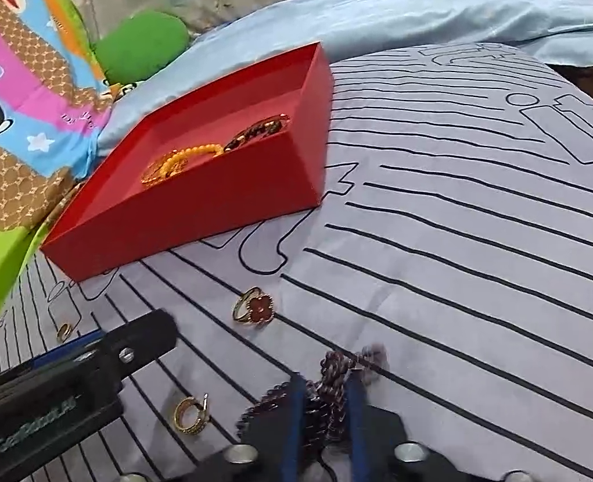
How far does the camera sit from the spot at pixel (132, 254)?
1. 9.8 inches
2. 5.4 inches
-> 1.
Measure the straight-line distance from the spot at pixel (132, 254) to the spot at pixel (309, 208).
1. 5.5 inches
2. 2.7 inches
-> 1.
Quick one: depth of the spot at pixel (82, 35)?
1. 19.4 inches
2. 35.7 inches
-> 2.
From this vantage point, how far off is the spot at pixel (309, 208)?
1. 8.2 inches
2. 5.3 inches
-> 1.
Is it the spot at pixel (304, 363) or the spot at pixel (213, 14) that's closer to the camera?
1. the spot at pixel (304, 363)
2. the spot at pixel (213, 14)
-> 1.
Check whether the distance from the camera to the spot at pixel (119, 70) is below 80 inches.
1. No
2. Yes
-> 2.
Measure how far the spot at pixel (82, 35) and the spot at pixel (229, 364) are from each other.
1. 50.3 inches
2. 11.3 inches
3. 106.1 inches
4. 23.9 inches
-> 1.
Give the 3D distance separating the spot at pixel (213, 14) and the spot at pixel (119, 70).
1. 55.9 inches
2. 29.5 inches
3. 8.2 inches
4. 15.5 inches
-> 4.
